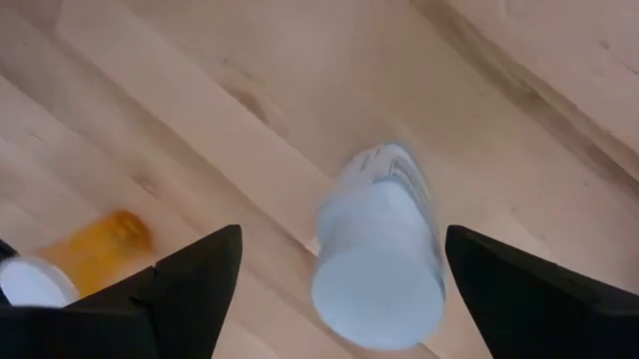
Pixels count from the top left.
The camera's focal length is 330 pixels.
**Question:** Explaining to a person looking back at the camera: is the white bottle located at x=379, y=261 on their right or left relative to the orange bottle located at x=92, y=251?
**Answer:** left

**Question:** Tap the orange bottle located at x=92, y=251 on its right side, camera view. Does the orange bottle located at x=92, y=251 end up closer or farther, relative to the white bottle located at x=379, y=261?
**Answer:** farther

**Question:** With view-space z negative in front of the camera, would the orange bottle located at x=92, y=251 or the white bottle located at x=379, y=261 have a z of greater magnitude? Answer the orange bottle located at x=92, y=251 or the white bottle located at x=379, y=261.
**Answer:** the orange bottle

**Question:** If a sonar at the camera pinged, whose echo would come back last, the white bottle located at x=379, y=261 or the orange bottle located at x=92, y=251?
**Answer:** the orange bottle

